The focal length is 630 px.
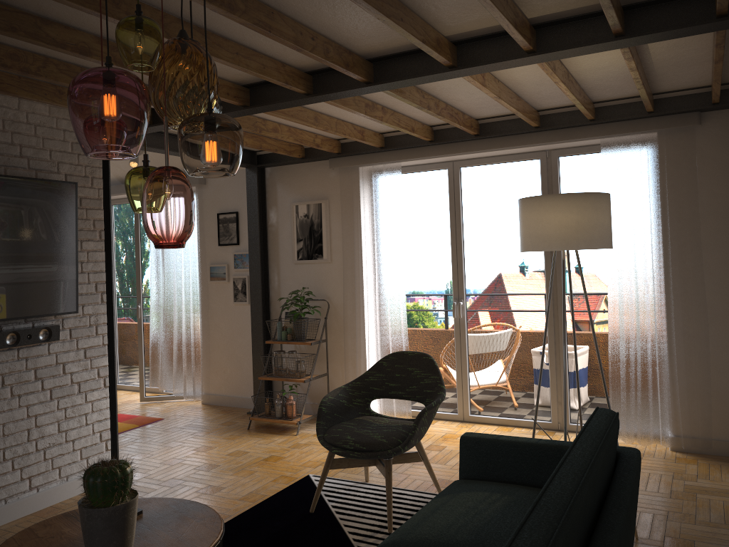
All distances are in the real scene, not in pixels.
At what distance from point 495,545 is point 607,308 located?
315 cm

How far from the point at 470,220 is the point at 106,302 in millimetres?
2955

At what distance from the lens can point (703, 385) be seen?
169 inches

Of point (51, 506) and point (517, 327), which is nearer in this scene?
point (51, 506)

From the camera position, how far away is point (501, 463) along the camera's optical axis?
9.36ft

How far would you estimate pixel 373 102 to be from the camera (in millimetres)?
4294

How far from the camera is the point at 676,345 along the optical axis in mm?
4368

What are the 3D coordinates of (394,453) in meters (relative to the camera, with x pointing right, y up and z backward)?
(0.16, -1.10, -3.37)

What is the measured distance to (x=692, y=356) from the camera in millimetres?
4367

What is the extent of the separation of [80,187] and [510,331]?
344 cm

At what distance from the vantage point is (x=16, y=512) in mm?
3664

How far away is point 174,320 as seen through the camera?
6590 millimetres

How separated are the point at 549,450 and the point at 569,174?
2.80 meters

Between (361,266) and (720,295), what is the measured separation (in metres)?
2.79

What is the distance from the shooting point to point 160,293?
263 inches

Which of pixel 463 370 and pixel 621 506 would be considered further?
pixel 463 370

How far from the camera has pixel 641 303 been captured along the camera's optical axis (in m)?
4.46

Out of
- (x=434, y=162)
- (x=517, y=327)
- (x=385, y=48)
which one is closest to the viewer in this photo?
(x=385, y=48)

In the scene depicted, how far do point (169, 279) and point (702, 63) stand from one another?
5.21 metres

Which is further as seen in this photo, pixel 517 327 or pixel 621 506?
pixel 517 327

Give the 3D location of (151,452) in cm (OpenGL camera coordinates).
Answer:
(-164, -159, -488)

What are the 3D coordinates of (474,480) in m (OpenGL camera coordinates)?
(0.49, -1.04, -2.80)

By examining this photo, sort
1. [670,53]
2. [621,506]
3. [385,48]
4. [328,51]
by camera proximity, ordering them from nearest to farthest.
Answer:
[621,506]
[328,51]
[385,48]
[670,53]
